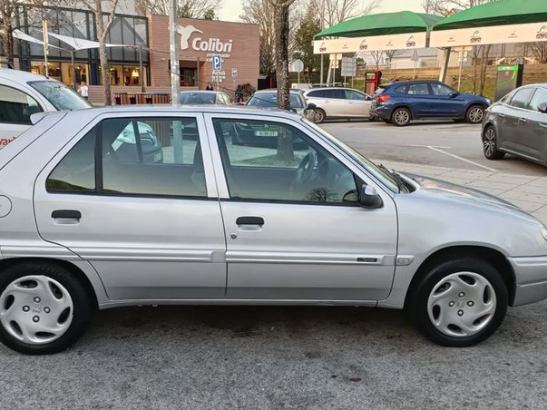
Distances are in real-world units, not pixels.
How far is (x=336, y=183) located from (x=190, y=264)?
106cm

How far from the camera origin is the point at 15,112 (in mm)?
7562

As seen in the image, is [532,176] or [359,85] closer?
[532,176]

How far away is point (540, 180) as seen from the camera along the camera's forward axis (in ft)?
28.3

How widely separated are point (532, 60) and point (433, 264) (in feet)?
146

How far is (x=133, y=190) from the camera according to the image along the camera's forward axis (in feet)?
10.5

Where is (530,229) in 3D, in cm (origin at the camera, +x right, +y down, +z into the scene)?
(170, 16, 339)

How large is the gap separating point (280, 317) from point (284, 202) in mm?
1112

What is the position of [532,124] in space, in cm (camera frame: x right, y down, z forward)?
(477, -148, 939)

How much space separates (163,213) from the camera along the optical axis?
3.14 metres

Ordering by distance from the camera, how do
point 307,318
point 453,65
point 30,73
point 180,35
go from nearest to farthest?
point 307,318, point 30,73, point 180,35, point 453,65

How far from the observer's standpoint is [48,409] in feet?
9.00

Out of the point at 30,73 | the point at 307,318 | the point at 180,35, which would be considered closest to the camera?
the point at 307,318

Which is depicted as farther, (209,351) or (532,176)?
(532,176)

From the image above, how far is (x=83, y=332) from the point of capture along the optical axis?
3.34 meters

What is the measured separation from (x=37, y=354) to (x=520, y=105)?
32.3ft

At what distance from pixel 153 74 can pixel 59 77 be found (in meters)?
6.11

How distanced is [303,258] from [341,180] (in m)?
0.56

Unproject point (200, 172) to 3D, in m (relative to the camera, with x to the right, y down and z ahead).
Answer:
(-0.46, -0.20, 3.22)

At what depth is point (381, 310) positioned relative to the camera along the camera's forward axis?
406 centimetres

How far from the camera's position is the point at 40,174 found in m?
3.15

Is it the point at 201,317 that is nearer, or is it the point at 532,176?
the point at 201,317

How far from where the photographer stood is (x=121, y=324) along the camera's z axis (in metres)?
3.77
